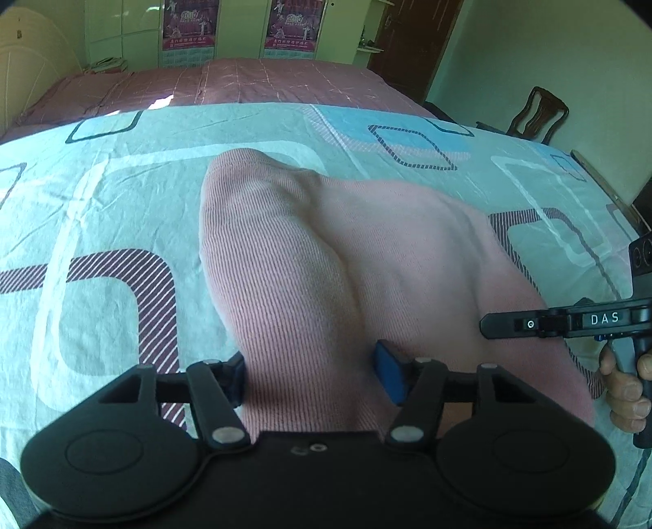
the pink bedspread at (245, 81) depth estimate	1.058 meters
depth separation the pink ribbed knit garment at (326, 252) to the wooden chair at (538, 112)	1.568 meters
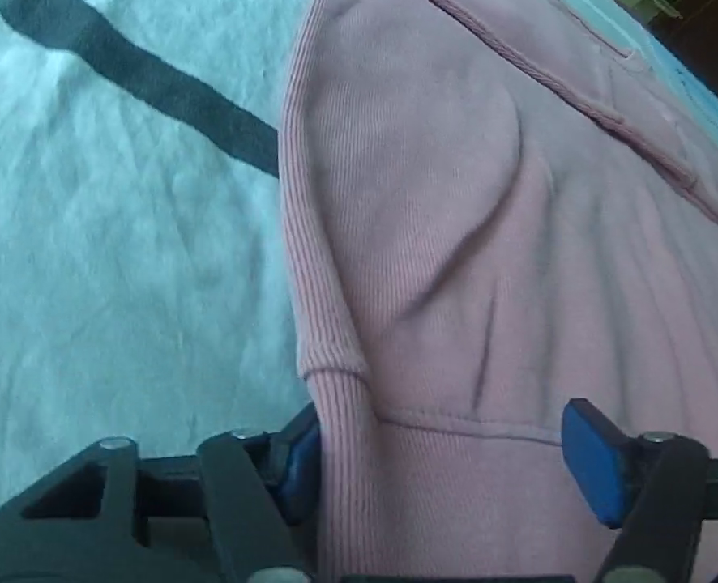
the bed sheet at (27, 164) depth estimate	0.141 meters
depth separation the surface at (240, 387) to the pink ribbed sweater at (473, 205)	0.088 meters
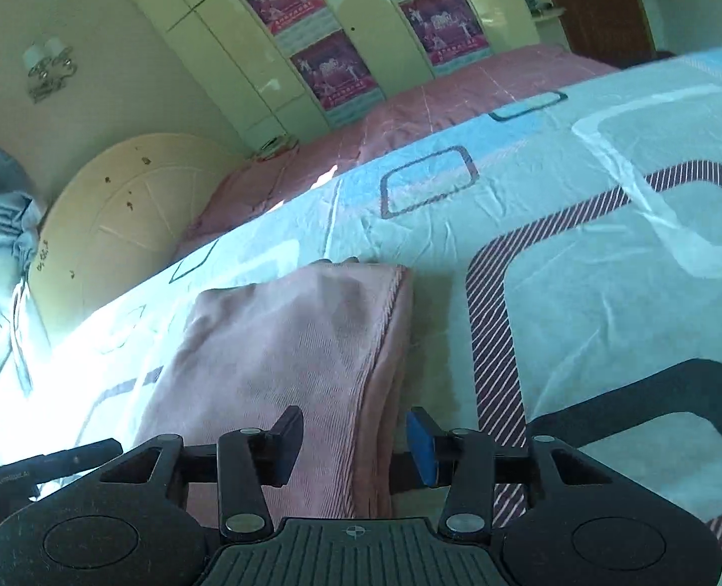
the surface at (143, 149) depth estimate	1.559 meters
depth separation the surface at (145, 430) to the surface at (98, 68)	1.111 meters
